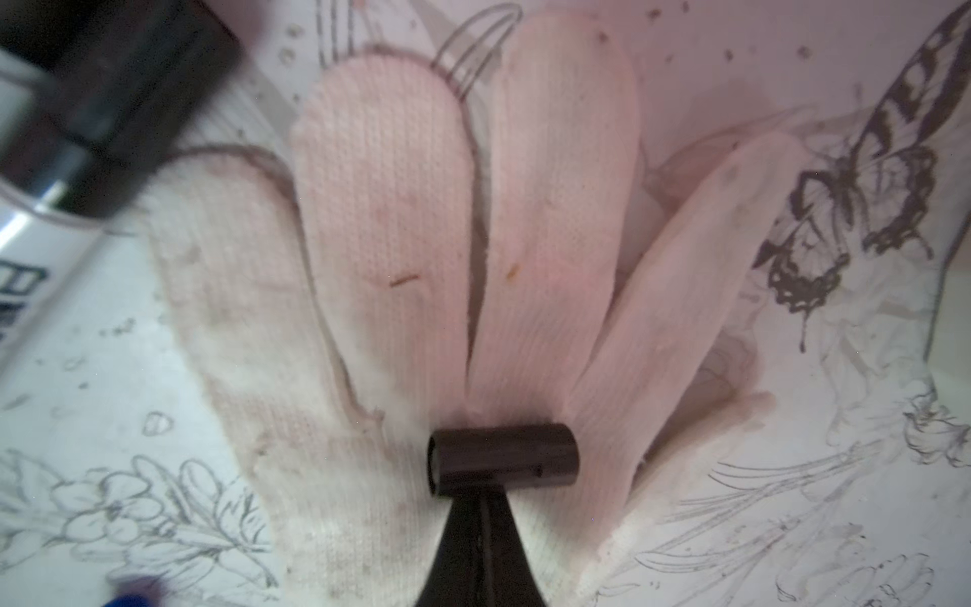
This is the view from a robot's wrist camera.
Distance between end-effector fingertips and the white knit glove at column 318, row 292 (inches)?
~2.6 inches.
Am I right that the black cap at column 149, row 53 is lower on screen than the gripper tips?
No.
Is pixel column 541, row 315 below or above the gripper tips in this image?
Above.
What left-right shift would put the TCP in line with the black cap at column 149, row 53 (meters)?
Left 0.049 meters.
